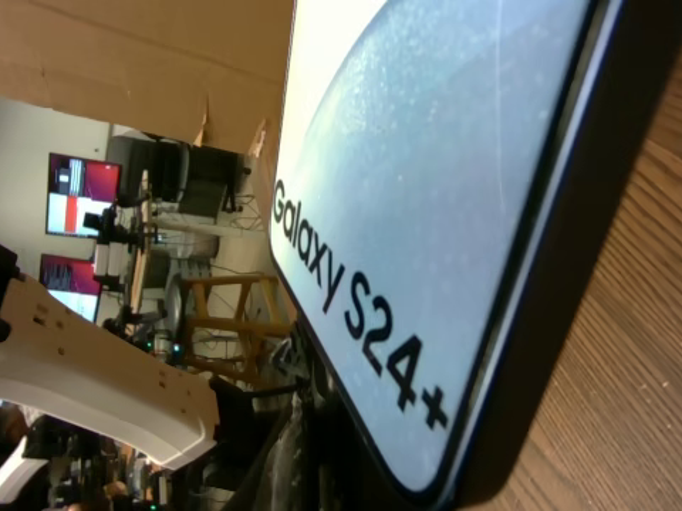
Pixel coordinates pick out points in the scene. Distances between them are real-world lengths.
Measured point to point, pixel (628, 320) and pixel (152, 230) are 2.48m apart.
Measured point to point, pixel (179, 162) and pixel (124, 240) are 1.29m apart.
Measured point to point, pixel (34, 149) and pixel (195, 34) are 3.29m apart.
